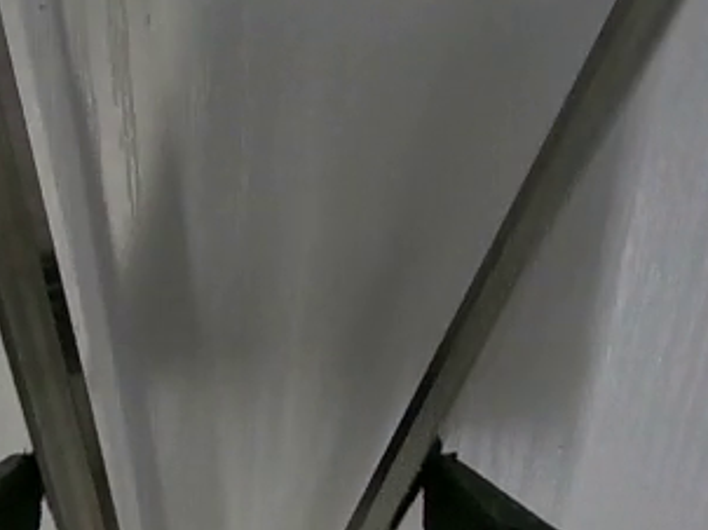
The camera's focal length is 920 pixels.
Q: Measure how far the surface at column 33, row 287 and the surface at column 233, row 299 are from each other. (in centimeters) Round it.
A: 3 cm
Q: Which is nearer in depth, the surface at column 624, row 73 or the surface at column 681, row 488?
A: The surface at column 624, row 73
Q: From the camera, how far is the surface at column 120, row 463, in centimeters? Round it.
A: 16 cm
